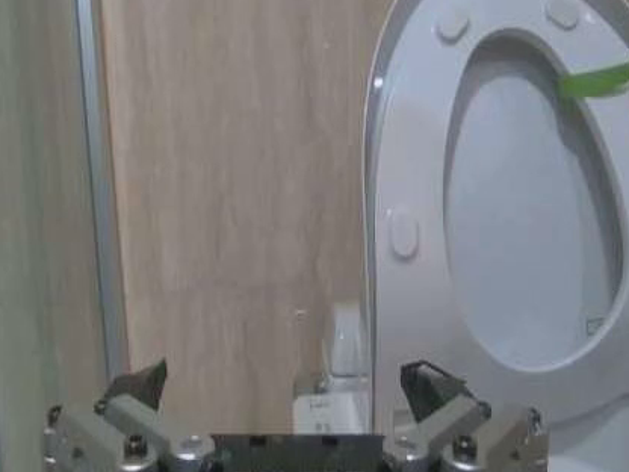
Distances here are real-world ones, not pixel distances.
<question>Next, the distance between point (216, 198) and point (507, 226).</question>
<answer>477 mm</answer>
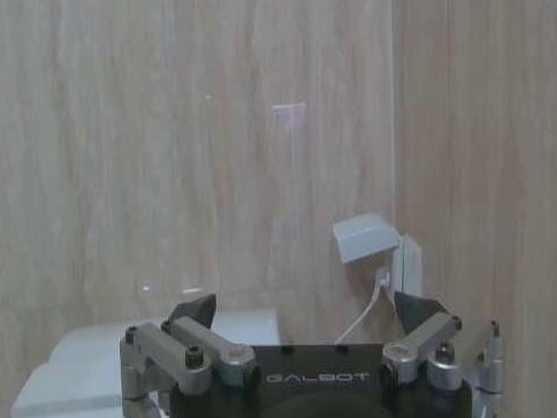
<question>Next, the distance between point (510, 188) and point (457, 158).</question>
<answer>119 mm</answer>
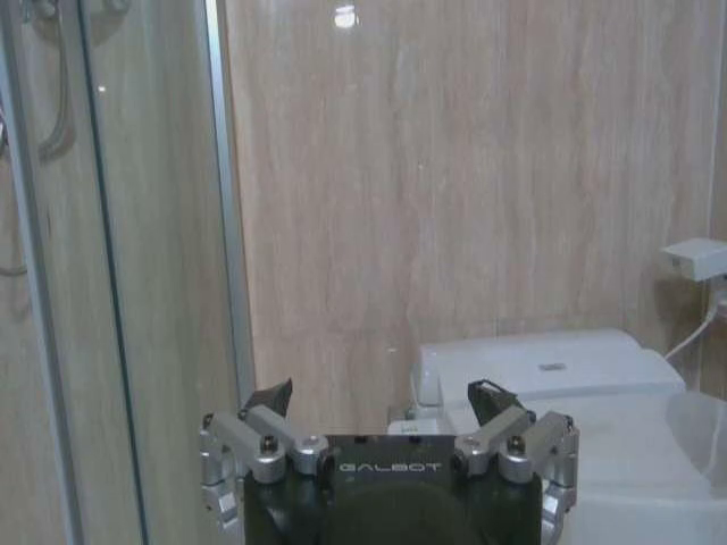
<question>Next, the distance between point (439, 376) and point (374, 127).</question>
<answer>418 mm</answer>
